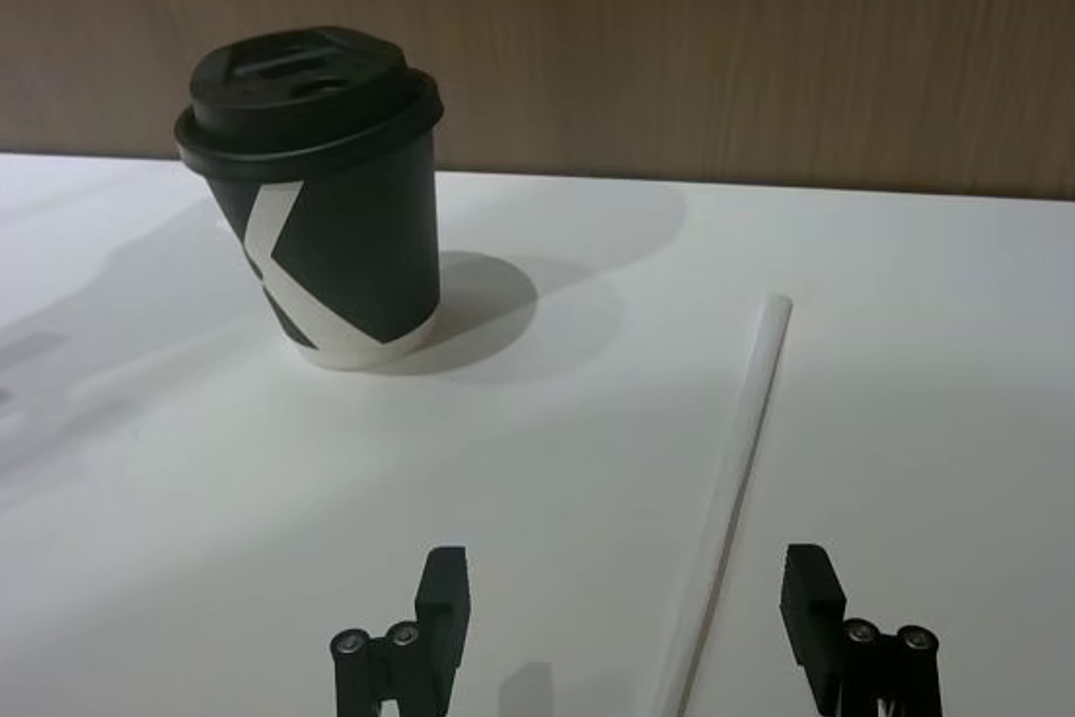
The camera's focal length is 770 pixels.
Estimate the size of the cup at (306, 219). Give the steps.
Real size ≈ 12.0 cm
Opposite edges: (304, 352), (311, 27)
Apparent size = √((311 − 304)² + (352 − 27)²) = 325 px
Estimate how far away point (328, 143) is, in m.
0.24
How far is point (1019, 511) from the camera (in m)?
0.24
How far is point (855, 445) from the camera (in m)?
0.27
